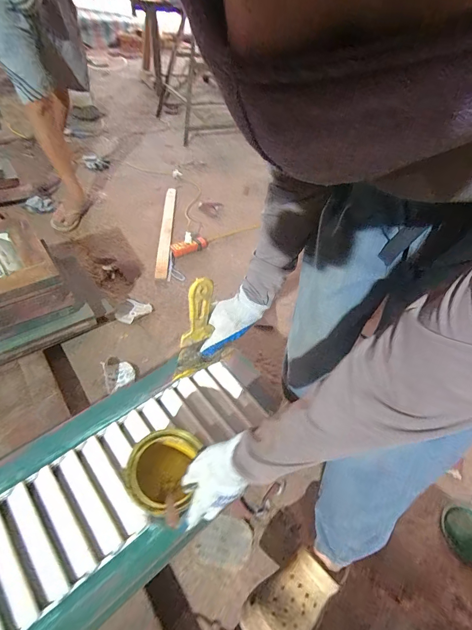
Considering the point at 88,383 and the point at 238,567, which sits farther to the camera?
the point at 88,383

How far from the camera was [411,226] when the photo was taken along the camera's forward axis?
0.436 m

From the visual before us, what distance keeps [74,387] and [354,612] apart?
33.11 inches

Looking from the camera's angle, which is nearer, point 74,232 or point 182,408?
point 182,408

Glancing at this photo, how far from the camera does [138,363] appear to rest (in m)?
1.005

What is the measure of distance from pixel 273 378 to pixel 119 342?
1.647 feet

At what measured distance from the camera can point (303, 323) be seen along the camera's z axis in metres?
0.578

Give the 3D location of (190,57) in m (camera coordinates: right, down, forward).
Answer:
(-0.284, -1.591, 2.032)

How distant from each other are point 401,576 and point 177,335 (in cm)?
83.6

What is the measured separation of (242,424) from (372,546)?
29.9 cm

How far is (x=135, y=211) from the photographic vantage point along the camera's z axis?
156.5 cm

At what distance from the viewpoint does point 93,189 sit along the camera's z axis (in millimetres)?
1631

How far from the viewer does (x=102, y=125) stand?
2276 millimetres

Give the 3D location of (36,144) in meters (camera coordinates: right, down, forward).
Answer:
(-1.267, -1.081, 2.090)

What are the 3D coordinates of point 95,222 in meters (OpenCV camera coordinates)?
(-0.631, -0.413, 1.474)

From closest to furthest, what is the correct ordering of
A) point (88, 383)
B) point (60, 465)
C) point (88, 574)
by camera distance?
point (88, 574)
point (60, 465)
point (88, 383)

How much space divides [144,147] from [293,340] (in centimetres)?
195.3

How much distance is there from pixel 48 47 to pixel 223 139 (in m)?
1.060

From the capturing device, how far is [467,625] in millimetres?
666

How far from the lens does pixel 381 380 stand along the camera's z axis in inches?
10.35

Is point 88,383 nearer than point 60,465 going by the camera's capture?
No

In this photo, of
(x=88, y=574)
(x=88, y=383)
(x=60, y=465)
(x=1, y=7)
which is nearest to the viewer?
(x=88, y=574)

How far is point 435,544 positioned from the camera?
0.767 metres
